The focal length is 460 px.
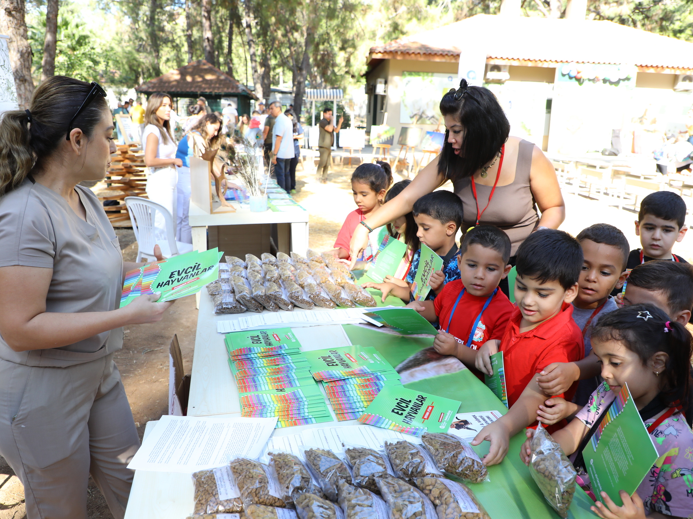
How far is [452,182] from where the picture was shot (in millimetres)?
2587

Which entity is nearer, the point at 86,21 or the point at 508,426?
the point at 508,426

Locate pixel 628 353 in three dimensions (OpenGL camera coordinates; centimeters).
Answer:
(77, -26, -130)

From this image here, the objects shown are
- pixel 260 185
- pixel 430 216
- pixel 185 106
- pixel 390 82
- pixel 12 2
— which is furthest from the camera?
pixel 185 106

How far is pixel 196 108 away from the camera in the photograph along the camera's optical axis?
390 inches

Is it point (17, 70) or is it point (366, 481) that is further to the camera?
point (17, 70)

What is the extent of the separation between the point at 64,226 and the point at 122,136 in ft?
53.2

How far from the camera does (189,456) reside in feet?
4.10

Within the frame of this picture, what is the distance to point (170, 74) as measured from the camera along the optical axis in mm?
18138

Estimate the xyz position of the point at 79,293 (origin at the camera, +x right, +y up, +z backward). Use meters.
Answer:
(-0.82, -0.10, -1.39)

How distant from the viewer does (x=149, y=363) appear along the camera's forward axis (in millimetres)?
3723

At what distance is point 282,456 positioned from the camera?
1.22 metres

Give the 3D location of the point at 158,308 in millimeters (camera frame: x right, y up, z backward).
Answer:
(-586, -154, -1423)

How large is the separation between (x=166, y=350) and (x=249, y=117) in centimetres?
1631

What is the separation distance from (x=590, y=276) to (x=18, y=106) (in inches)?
213

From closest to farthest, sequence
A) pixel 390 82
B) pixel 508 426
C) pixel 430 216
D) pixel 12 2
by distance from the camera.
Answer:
pixel 508 426, pixel 430 216, pixel 12 2, pixel 390 82

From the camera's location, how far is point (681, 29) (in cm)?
2317

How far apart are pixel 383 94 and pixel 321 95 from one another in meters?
9.65

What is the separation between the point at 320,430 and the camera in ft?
4.59

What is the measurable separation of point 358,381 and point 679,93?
18792mm

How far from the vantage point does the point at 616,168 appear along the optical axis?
10.8 meters

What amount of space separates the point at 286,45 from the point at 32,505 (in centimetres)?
2746

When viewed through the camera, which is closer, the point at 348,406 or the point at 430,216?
the point at 348,406
